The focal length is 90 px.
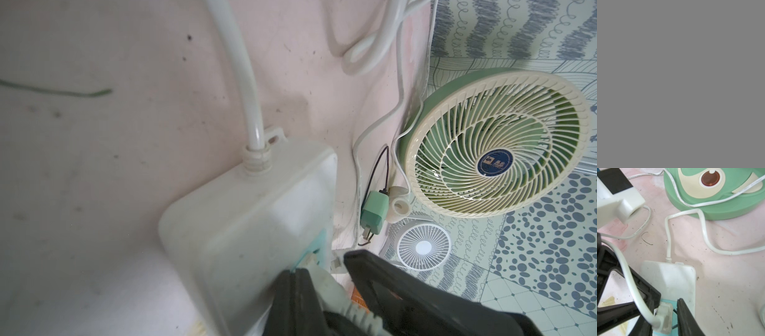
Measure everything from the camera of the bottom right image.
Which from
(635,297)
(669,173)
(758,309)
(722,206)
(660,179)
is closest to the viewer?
(635,297)

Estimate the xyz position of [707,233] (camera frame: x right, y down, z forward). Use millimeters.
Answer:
(47, -31, 184)

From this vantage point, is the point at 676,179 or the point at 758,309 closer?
the point at 758,309

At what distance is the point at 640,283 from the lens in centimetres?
9.4

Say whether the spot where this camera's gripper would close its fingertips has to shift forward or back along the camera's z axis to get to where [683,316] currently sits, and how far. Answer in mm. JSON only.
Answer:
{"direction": "back", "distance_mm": 22}

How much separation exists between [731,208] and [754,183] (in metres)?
0.05

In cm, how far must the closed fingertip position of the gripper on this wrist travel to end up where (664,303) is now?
1.8

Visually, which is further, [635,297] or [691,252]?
[691,252]

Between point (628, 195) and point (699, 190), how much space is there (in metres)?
0.13

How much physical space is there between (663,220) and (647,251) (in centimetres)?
6.9

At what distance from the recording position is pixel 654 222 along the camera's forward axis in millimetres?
188

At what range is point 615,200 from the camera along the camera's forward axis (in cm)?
8.3

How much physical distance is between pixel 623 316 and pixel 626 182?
0.431 ft

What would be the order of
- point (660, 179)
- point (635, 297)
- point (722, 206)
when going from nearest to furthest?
point (635, 297) → point (722, 206) → point (660, 179)

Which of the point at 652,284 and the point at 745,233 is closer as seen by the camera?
the point at 652,284

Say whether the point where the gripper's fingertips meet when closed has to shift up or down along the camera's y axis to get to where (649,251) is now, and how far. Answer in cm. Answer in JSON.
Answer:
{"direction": "up", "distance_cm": 5.0}

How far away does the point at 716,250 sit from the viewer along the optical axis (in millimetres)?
167

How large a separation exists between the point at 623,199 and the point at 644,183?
0.18 metres

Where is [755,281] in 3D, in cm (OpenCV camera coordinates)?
(10.7, 4.1, 16.2)

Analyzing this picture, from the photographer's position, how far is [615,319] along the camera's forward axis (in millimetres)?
72

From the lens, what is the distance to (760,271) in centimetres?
16.8

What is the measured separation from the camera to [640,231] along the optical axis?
179 millimetres

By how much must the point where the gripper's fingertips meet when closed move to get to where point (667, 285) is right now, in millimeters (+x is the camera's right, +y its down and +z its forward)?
(-2, -9, 28)

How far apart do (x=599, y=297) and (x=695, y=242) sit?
0.15m

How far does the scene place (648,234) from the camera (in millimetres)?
178

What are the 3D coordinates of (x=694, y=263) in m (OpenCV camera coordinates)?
(0.021, 0.017, 0.165)

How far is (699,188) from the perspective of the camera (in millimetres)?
181
